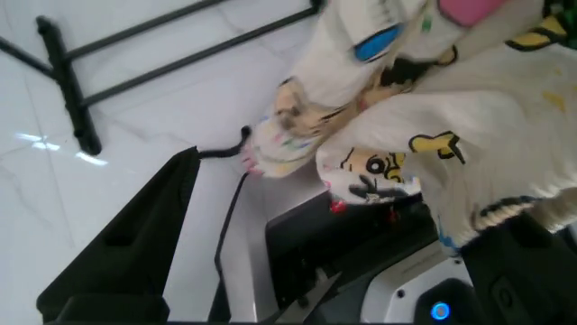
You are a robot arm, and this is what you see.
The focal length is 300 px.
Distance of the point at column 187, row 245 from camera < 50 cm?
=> No.
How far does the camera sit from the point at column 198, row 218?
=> 72.0 cm.
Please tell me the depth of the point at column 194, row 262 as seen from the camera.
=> 70.1 cm.
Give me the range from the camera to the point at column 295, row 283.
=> 46.9 cm.
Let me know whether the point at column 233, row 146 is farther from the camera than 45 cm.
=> Yes.
